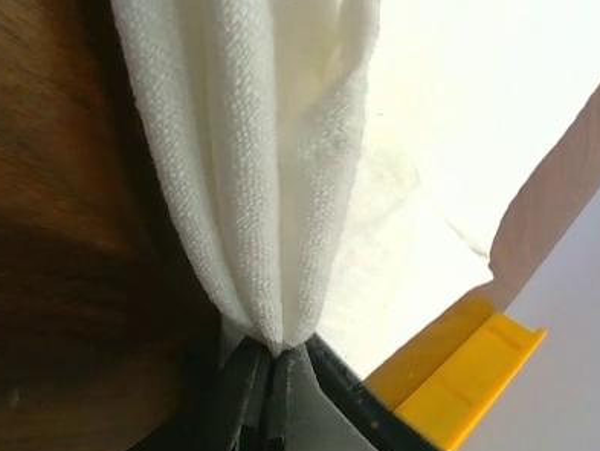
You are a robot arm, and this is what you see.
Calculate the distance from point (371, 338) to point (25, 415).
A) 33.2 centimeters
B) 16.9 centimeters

B) 16.9 centimeters

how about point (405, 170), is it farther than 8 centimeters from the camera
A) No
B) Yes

B) Yes

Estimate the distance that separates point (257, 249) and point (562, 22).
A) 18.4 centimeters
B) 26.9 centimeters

A) 18.4 centimeters

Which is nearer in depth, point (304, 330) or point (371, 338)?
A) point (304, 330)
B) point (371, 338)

A) point (304, 330)

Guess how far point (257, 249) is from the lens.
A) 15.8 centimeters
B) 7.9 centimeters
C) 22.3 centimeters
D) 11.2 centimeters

D) 11.2 centimeters

